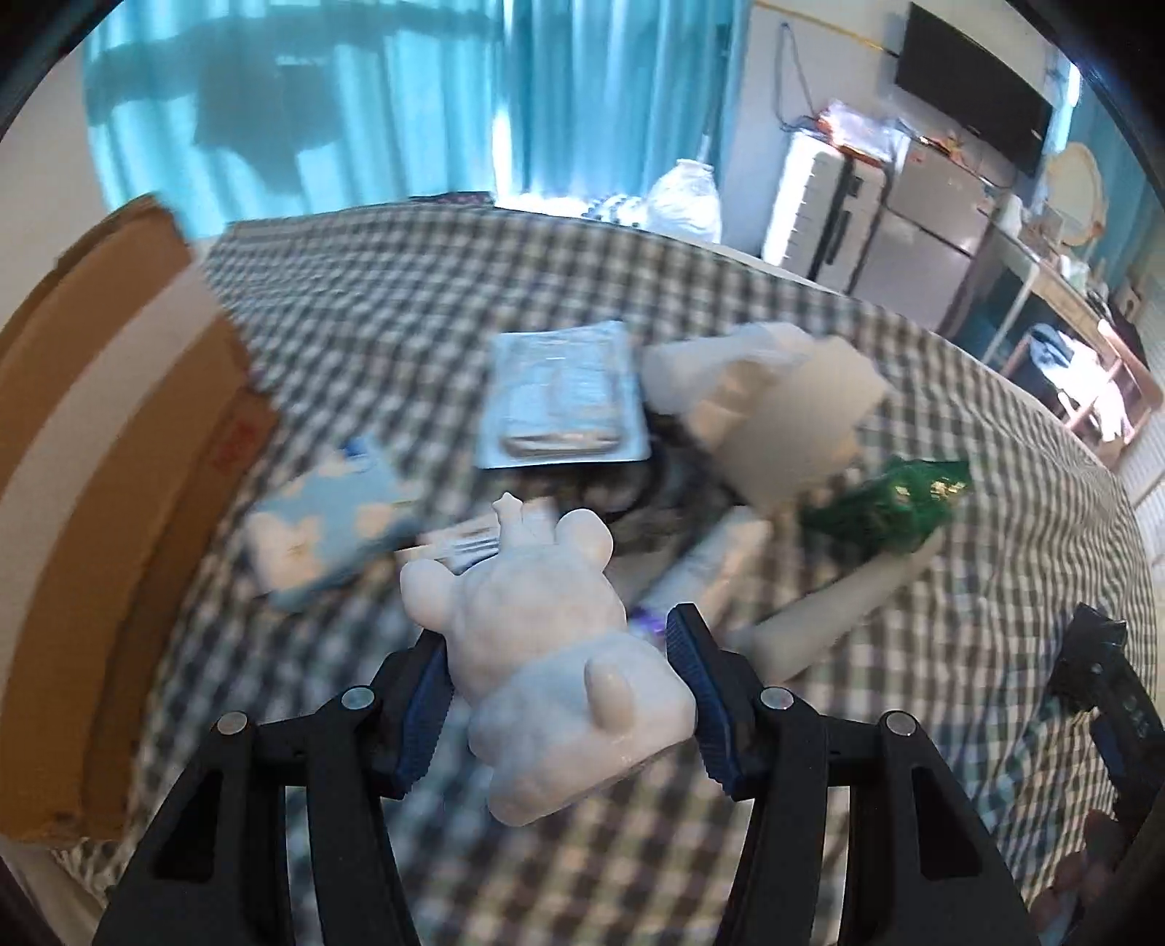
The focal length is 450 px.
direction to move the blue tissue pack to reach the white bear figurine, left or right: right
Toward the white bear figurine, the checked cloth at (407,319) must move in the image in this vertical direction: down.
Left/right direction to push the blue tissue pack to the foil packet: right.
the white bear figurine is the destination; in depth from the camera, the foil packet goes closer
With the white bear figurine as reference, camera depth of the blue tissue pack: farther.
